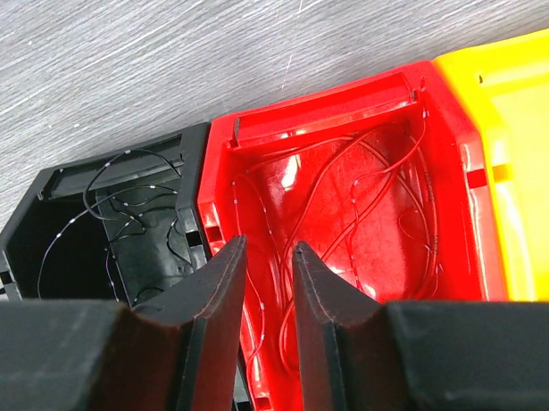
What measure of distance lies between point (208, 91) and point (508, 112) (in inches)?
7.08

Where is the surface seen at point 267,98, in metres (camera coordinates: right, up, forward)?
(-0.004, 0.068, 0.220)

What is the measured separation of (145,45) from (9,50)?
0.105m

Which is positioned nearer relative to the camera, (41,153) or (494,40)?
(494,40)

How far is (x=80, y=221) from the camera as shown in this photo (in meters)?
0.233

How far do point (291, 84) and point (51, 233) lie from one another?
0.172 m

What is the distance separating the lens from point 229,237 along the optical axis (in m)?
0.164

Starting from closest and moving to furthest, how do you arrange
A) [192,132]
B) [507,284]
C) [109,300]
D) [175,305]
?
[175,305], [507,284], [192,132], [109,300]

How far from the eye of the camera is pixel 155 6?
22.2 centimetres

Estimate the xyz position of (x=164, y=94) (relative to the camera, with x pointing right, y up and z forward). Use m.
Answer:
(-0.073, 0.074, 0.232)

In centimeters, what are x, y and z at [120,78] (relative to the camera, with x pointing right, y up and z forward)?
(-10.5, 8.6, 23.5)

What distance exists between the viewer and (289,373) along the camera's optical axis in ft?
0.655

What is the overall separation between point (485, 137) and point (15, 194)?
311mm

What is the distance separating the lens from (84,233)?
0.765 feet

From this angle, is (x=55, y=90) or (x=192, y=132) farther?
(x=55, y=90)

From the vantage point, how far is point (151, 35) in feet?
0.742

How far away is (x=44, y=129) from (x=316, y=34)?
203 mm

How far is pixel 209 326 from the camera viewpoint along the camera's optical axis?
68 millimetres

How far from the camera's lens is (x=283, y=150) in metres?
0.206

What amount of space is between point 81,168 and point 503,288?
231 millimetres

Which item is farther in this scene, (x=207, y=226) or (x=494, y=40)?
(x=494, y=40)

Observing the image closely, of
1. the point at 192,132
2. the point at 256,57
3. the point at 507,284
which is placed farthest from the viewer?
the point at 256,57

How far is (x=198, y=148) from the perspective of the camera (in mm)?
181
